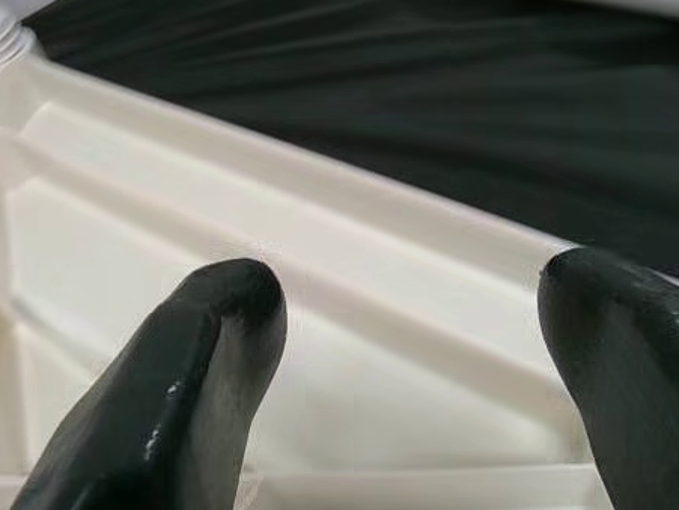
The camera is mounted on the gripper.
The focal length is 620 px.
Q1. how about the spot at (x=303, y=83), is it farther than 50 cm from the camera
A) Yes
B) No
A1. B

Q2. Work out how far the spot at (x=113, y=39) is from the camera's viewpoint.
A) 84.8 cm
B) 11.2 cm
C) 22.0 cm
D) 43.2 cm
A2. D

Q3. Which one is farther, camera-wise: the spot at (x=262, y=312) or the spot at (x=461, y=157)?
A) the spot at (x=461, y=157)
B) the spot at (x=262, y=312)
A3. A

Q4. The spot at (x=23, y=242) vs the spot at (x=465, y=402): is the first one farther from the camera?
A) No
B) Yes
A4. B

